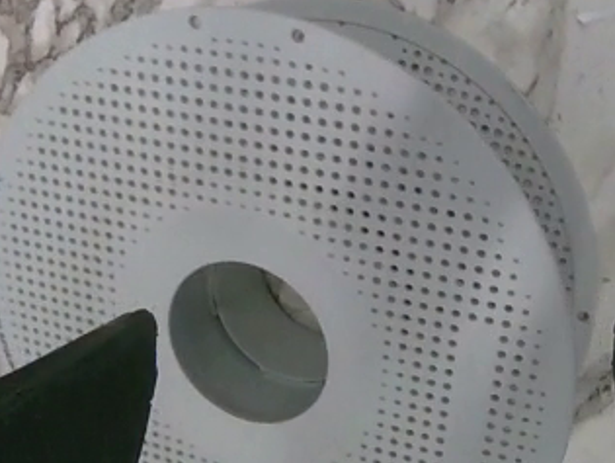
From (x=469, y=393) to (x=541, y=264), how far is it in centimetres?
4.4

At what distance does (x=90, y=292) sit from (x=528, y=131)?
150 millimetres

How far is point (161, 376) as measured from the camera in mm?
257

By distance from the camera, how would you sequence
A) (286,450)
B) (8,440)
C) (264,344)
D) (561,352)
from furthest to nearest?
(264,344)
(286,450)
(561,352)
(8,440)

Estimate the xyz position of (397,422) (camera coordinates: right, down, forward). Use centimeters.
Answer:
(2.6, 5.6, 22.3)

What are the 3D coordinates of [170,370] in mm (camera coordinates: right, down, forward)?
(-43, 45, 255)

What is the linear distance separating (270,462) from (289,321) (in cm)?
4.8

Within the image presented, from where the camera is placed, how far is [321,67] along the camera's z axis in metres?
0.197

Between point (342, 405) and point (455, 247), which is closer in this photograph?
point (455, 247)

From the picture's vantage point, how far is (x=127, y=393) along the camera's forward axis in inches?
5.46

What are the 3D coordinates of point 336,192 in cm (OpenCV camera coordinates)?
(0.8, -1.1, 21.0)

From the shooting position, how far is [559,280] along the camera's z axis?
18.9 centimetres

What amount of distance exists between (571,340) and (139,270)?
0.432ft

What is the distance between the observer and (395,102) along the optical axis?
192mm

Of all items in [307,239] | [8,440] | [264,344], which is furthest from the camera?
[264,344]

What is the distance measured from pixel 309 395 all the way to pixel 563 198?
0.105 meters

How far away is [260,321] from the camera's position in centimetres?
26.8

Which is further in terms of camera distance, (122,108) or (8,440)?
(122,108)

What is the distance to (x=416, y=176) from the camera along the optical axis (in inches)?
7.72

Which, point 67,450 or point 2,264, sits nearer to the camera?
point 67,450

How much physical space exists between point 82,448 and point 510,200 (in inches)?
4.52

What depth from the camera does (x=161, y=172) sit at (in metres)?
0.232

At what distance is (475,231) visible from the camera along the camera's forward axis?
7.63 inches
